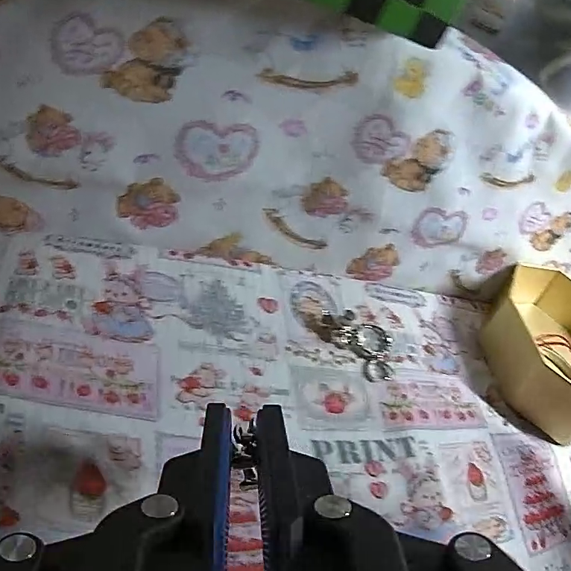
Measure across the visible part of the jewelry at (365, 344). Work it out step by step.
Actual size ≈ 4.4 cm
Endpoints: (333, 313), (393, 371)
Size in the image = sqrt((393 - 333)^2 + (371 - 313)^2) = 83 px
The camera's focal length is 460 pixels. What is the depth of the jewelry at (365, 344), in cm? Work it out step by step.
Distance from the camera = focal length * actual size / size in the image = 460 * 4.4 / 83 = 24.4 cm
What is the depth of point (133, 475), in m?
0.150
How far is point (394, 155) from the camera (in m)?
0.200
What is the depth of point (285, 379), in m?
0.201
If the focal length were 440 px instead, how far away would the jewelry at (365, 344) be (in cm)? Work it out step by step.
Distance from the camera = focal length * actual size / size in the image = 440 * 4.4 / 83 = 23.3 cm
